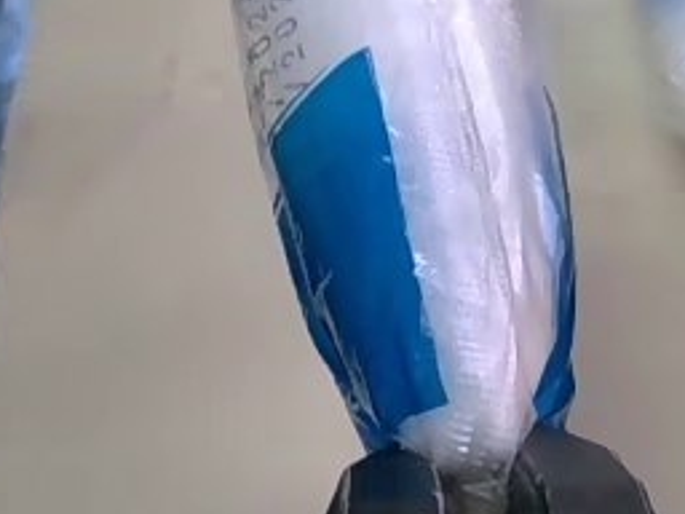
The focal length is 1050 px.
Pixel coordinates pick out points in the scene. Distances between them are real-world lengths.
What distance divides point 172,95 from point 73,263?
4.3cm

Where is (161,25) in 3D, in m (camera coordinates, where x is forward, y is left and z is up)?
(0.221, 0.036, 0.046)

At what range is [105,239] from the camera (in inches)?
7.33

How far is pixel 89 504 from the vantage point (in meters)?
0.155

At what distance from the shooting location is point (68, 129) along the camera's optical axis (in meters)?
0.203

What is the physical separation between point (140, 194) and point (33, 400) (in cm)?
4.5

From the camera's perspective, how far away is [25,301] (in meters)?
0.178

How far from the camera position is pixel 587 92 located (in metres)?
0.204

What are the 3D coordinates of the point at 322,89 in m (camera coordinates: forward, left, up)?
(0.109, 0.002, 0.016)

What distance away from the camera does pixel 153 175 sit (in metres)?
0.196

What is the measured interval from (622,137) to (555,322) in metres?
0.108

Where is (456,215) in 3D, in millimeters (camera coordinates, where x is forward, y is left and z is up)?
(98, -10, 4)

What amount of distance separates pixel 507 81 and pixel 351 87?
17 millimetres

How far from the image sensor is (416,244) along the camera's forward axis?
9.7 cm

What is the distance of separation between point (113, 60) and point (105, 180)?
0.032 m

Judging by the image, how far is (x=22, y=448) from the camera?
16.0cm

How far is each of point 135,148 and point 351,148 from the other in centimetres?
10.4

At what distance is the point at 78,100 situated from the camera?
208 millimetres
